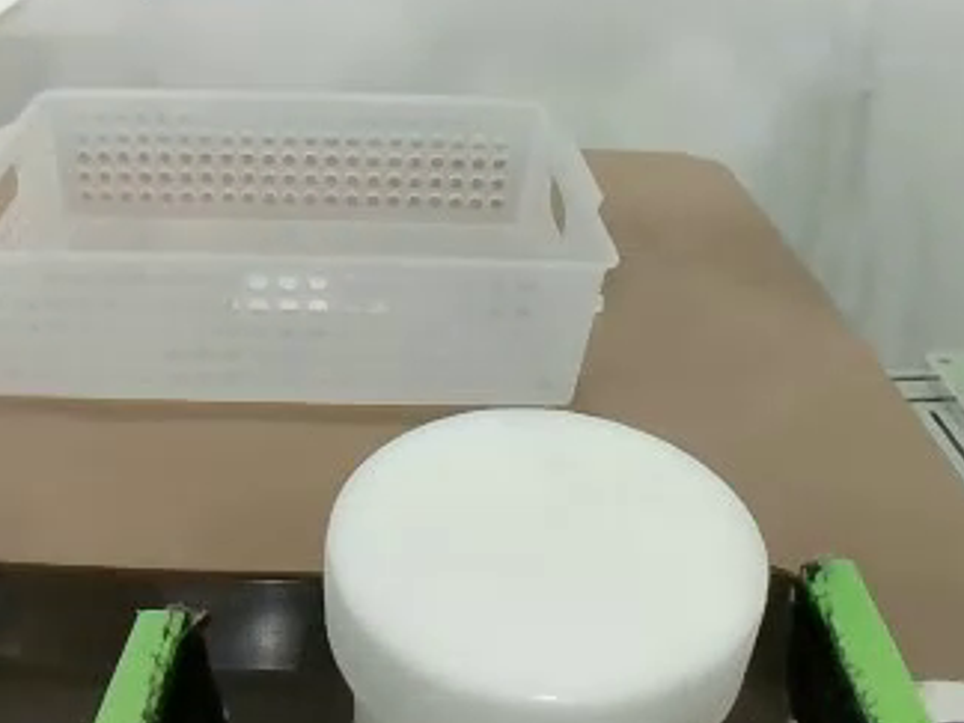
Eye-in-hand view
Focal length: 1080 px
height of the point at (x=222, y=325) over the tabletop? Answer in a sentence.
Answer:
Its height is 1.7 inches.
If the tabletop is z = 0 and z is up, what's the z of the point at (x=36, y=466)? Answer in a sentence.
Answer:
Its height is 0.0 inches.
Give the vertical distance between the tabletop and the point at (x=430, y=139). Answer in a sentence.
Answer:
Its height is 2.1 inches.
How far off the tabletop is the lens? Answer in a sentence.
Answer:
It's 10.1 inches up.
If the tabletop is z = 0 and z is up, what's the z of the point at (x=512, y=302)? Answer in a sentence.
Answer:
It's 2.2 inches up.
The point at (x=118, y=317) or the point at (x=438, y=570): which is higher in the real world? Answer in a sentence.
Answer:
The point at (x=438, y=570) is higher.
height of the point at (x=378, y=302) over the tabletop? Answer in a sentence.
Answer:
Its height is 2.2 inches.
